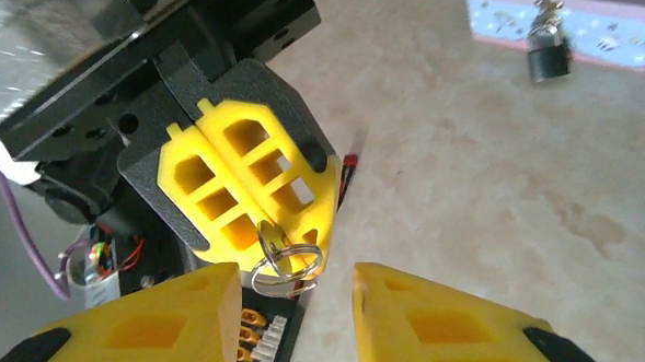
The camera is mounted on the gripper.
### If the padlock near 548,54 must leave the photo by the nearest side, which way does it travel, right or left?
right

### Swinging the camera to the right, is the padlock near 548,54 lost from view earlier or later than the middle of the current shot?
later

